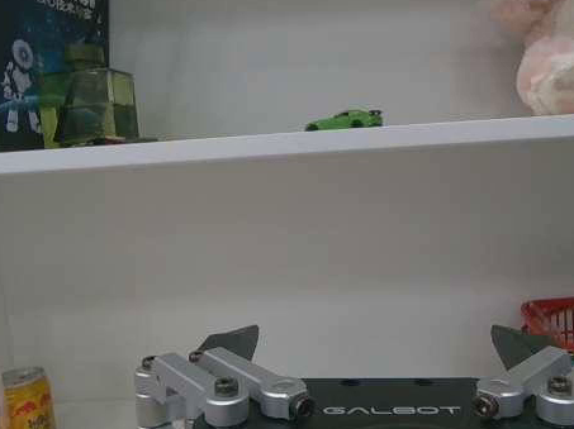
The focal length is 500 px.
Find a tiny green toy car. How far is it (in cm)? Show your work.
Pixel: (342, 118)
Edge pixels: (310, 121), (382, 117)
Size in the image = sqrt((382 - 310)^2 + (121 - 117)^2) = 72 px
Physical size: about 7.6 cm
Depth = focal length * physical size / size in the image = 500 * 7.6 / 72 = 52.8 cm
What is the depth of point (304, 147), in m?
0.427
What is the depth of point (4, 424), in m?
0.511
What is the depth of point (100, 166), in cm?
44.3
